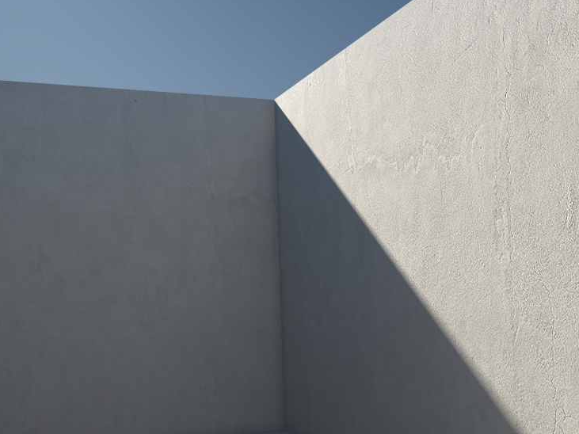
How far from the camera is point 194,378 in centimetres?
545

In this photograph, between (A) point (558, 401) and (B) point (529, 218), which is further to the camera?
(B) point (529, 218)

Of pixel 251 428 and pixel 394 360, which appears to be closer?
pixel 394 360

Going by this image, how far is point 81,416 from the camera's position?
5074mm

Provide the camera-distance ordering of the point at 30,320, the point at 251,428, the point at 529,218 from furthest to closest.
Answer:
the point at 251,428, the point at 30,320, the point at 529,218

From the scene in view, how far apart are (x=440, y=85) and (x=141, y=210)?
2587mm

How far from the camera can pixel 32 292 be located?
16.6ft

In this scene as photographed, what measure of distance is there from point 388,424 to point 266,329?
1.74m

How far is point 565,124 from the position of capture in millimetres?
3052

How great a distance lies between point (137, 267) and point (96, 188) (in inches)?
26.4

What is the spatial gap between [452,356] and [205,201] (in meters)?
2.65

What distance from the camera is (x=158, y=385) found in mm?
5328

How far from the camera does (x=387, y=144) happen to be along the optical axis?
4334 mm

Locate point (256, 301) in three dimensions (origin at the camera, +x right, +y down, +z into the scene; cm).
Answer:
(-27, 69, 573)

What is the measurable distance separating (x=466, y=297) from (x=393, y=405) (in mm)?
977

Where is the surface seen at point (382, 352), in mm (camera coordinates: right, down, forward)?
(576, 841, 4319)

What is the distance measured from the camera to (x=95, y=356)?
5169 mm

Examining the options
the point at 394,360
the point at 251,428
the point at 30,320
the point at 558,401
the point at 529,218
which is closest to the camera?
the point at 558,401

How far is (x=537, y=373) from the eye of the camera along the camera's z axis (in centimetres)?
312

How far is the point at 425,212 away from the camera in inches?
155

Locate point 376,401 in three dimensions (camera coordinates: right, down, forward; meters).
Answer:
(0.55, 1.17, 4.36)

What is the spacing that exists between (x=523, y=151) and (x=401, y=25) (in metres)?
1.32
